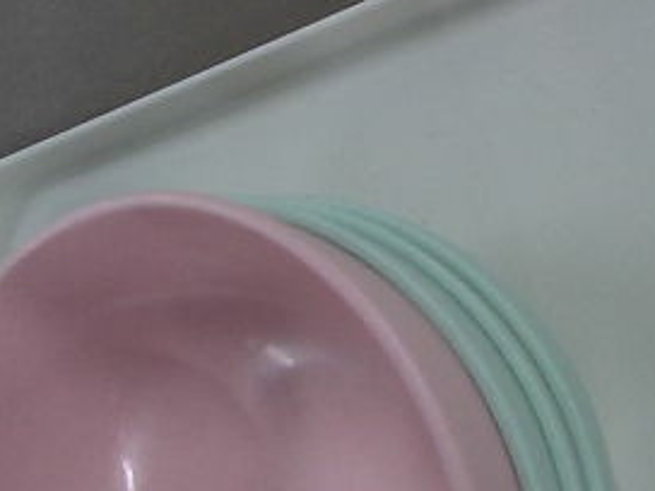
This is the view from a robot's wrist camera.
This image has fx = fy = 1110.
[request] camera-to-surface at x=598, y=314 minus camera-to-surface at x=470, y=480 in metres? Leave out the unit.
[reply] 0.074
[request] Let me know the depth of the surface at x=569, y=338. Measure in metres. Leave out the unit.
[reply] 0.259
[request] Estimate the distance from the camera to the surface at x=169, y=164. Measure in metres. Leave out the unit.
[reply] 0.314
